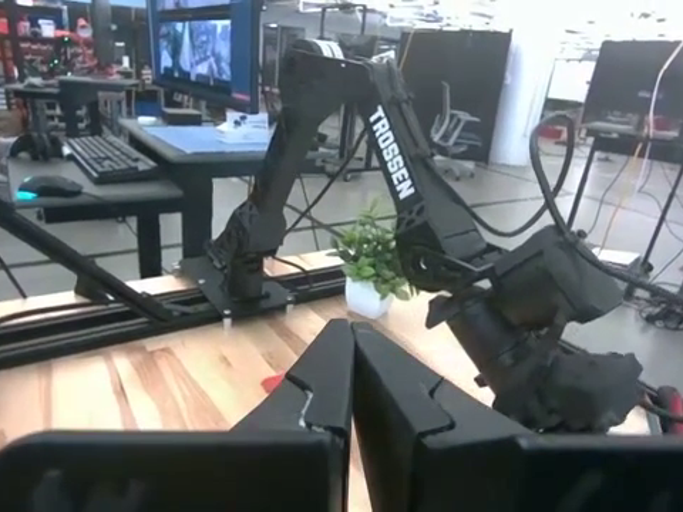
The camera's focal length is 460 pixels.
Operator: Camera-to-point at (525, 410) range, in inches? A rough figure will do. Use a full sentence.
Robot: Along the camera's viewing axis, the point at (525, 410) is 15 inches out.
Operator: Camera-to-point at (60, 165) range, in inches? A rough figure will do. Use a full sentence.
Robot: Along the camera's viewing axis, the point at (60, 165) is 45 inches out.
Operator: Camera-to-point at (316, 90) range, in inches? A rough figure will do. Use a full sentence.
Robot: Along the camera's viewing axis, the point at (316, 90) is 19 inches out.
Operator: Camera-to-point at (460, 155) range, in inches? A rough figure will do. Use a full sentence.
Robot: Along the camera's viewing axis, the point at (460, 155) is 226 inches out.
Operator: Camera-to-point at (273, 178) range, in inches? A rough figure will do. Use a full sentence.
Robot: Along the camera's viewing axis, the point at (273, 178) is 23 inches out.
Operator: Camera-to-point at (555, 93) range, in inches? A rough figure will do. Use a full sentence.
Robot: Along the camera's viewing axis, the point at (555, 93) is 191 inches out.
